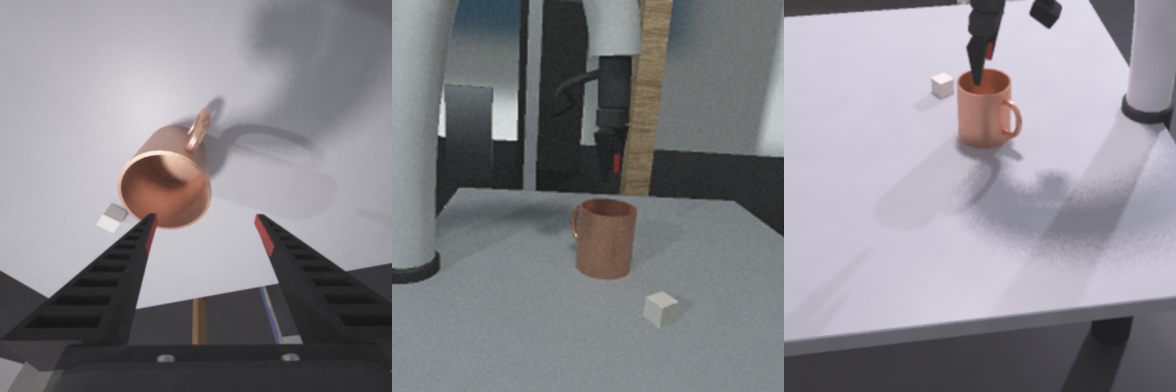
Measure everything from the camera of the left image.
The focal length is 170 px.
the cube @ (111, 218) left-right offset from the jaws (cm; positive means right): -14
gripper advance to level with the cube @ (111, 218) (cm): 12
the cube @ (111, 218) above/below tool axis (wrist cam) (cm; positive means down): 9
